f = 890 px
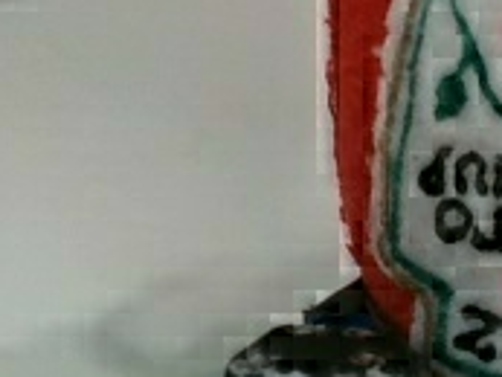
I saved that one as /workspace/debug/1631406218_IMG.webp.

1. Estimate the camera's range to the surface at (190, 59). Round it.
29 centimeters.
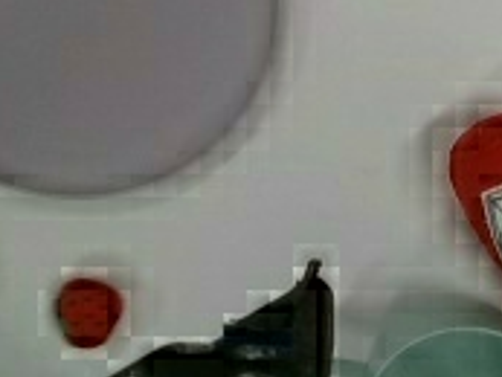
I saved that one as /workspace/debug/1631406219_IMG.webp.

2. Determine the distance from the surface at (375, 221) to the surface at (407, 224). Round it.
2 centimeters.
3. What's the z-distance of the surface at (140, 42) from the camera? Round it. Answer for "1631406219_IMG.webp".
52 centimeters.
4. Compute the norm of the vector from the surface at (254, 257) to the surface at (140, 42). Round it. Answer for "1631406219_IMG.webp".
14 centimeters.
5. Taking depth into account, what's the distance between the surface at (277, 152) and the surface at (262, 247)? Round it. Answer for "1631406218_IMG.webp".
3 centimeters.
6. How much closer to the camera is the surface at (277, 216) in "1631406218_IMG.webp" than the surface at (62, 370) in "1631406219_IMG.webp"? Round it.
27 centimeters.
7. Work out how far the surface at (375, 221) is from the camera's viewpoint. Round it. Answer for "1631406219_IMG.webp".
53 centimeters.
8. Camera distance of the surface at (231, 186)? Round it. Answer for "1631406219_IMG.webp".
54 centimeters.
